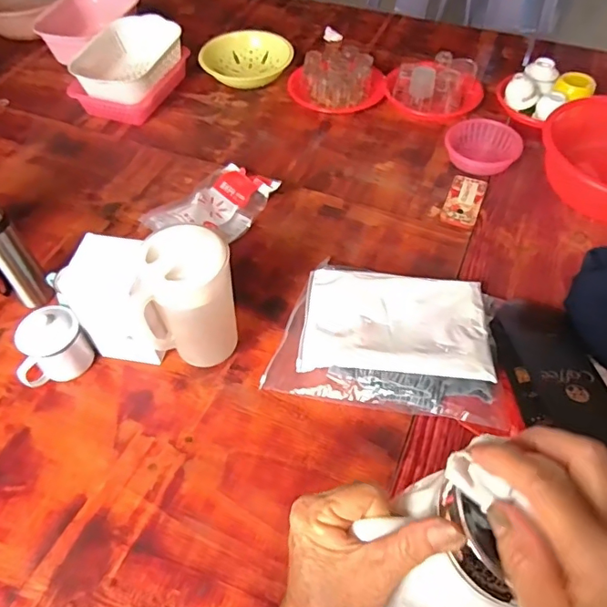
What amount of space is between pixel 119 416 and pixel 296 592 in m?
0.62

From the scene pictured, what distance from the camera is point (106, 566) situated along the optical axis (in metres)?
0.70

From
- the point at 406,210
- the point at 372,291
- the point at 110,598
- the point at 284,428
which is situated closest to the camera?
the point at 110,598

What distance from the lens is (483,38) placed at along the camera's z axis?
1.58 metres

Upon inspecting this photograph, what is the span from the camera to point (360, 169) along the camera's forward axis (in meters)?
1.21

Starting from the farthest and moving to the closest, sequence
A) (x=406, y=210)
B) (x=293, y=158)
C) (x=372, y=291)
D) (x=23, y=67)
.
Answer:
(x=23, y=67), (x=293, y=158), (x=406, y=210), (x=372, y=291)

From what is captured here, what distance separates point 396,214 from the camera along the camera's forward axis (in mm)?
1110

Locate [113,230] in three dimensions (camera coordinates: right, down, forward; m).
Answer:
(-0.400, -0.155, 1.082)

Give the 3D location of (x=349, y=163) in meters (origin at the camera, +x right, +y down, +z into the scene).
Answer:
(0.110, -0.333, 1.223)

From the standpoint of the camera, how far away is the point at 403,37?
1620 millimetres

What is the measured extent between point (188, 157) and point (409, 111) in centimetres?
59.0

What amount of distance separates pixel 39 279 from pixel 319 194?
0.59 metres

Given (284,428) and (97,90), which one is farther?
(97,90)

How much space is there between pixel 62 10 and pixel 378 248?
1.25m

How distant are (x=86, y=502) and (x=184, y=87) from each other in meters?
1.13

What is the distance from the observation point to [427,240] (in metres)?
1.06

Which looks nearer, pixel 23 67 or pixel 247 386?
pixel 247 386

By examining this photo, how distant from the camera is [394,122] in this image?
4.316ft

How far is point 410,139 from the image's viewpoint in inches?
49.90

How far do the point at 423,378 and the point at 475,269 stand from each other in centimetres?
30.9

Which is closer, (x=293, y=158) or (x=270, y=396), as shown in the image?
(x=270, y=396)

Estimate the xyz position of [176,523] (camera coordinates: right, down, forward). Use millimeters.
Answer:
(-181, 313, 730)

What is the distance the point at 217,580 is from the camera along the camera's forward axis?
0.69 meters
